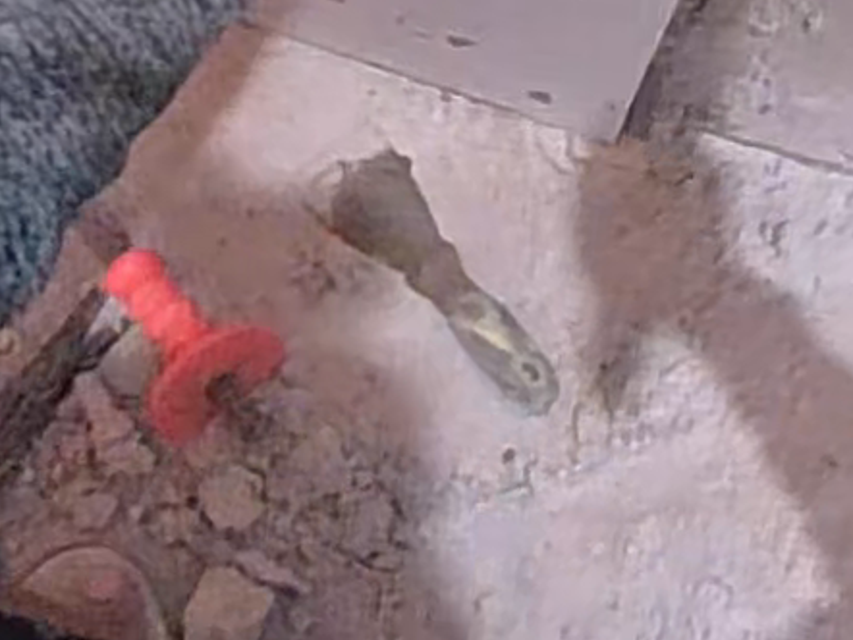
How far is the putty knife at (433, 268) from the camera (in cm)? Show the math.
Edge pixels: (337, 164), (558, 386)
Physical size across the view: about 17.8 cm
Apparent size = sqrt((558 - 337)^2 + (386 - 164)^2) = 313 px
Focal length: about 1350 px
Depth = focal length * physical size / apparent size = 1350 * 17.8 / 313 = 76.8 cm
